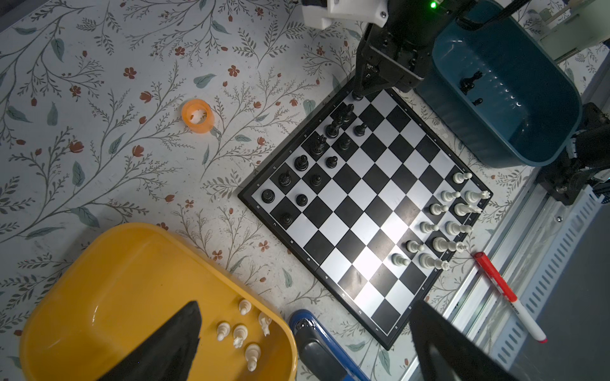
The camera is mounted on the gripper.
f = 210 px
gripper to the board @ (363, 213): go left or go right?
right
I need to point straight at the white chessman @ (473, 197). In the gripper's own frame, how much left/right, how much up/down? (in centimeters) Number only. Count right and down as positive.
[+26.1, +6.8]
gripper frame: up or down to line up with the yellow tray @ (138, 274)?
down
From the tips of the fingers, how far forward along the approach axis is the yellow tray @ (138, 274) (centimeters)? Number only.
13.8
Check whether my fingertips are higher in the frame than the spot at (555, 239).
no
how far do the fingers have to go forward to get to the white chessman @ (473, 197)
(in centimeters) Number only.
22.4
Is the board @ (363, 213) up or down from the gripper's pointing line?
down
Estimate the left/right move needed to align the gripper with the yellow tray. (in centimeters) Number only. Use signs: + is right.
-20.8
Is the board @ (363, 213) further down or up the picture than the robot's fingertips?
up
